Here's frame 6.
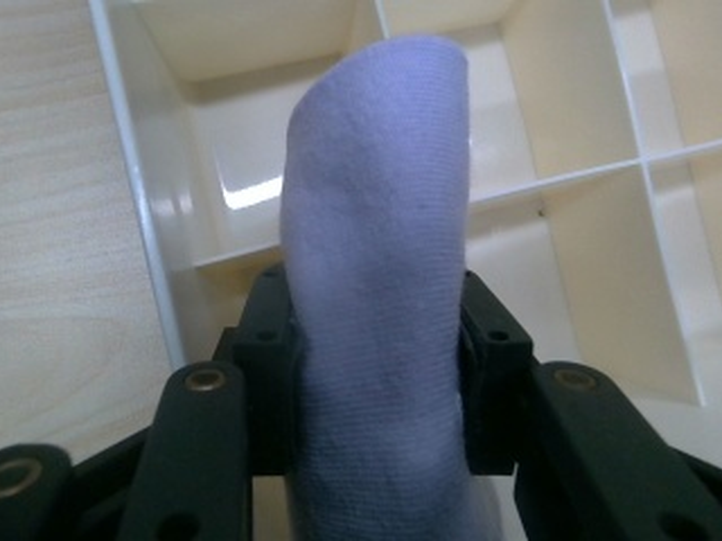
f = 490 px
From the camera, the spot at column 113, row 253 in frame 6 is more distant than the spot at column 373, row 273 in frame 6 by 2.7 in.
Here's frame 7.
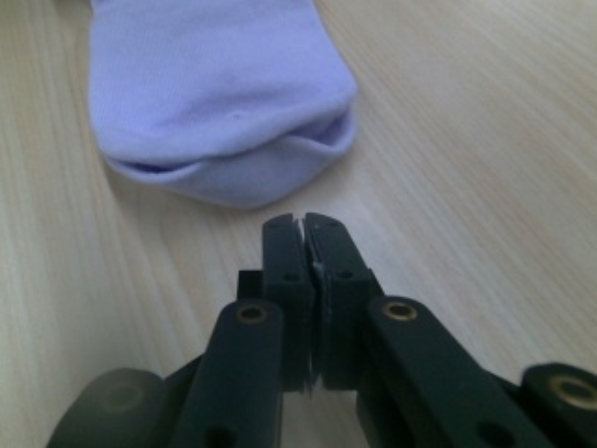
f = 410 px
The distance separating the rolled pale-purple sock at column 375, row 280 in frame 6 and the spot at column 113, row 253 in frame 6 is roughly 4.2 in.
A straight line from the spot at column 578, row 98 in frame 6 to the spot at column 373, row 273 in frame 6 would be 4.0 in long.
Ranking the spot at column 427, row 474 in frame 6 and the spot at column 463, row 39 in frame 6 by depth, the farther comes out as the spot at column 463, row 39 in frame 6.
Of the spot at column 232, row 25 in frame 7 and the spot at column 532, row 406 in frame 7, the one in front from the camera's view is the spot at column 532, row 406 in frame 7.
